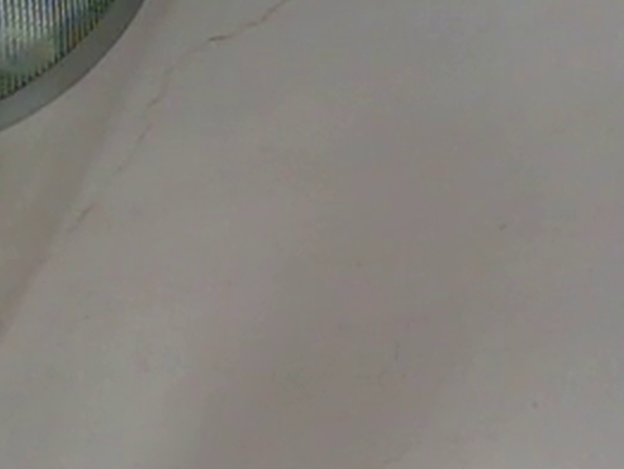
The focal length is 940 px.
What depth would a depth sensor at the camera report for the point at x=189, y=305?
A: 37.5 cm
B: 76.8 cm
A
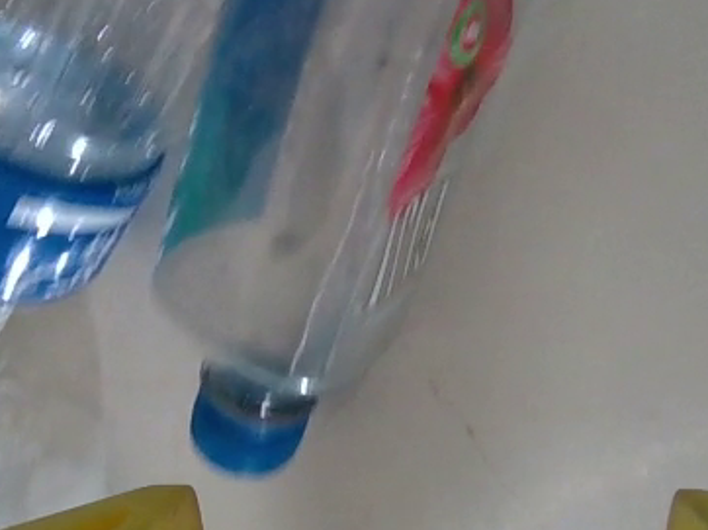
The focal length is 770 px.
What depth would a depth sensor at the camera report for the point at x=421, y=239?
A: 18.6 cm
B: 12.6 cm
A
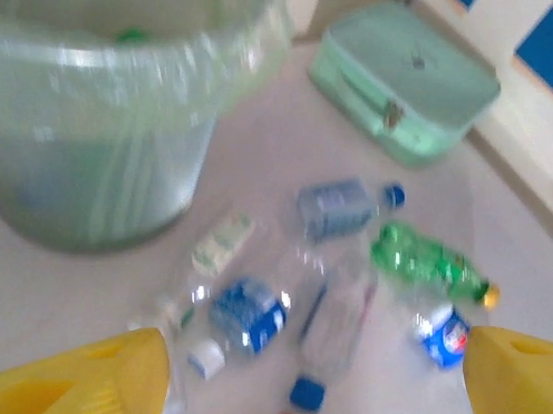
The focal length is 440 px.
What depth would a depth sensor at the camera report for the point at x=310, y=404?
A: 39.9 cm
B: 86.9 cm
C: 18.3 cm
A
